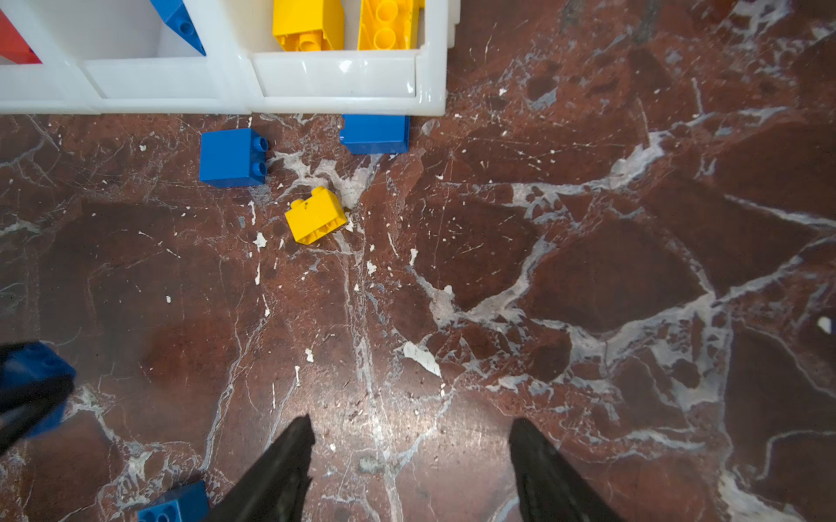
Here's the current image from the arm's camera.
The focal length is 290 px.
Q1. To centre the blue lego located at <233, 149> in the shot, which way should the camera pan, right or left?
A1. left

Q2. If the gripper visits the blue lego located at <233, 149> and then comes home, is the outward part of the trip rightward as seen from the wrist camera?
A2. no

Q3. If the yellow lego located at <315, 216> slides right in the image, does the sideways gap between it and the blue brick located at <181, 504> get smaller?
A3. no

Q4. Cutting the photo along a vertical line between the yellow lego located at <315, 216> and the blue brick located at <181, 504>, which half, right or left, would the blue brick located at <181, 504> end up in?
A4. left

